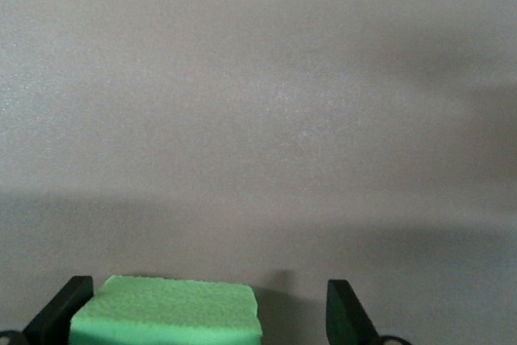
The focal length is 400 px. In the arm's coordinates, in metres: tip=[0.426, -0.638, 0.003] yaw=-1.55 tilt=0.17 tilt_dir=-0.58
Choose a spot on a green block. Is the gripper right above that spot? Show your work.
Green block: pixel (149, 334)
Going straight down, the gripper lands at: (210, 299)
Offset right in the picture ≈ -0.020 m
Offset up in the picture ≈ 0.005 m (measured in the arm's xy plane; from this camera angle, the point appears below the landing spot)
Picture right, in the arm's axes = (cos(yaw), sin(yaw)) = (cos(-1.55), sin(-1.55)) = (0.021, -1.000)
Picture up, in the arm's axes = (-sin(yaw), cos(yaw)) = (1.000, 0.021)
Move = offset right × picture right + offset up × picture up = -0.020 × (0.021, -1.000) + 0.005 × (1.000, 0.021) = (0.005, 0.020) m
New position = tip + move = (0.426, -0.638) + (0.005, 0.020) = (0.431, -0.618) m
Distance to move = √(0.005² + 0.020²) = 0.021 m
Lined up (within 0.02 m)? 0.021 ≥ 0.02, so no
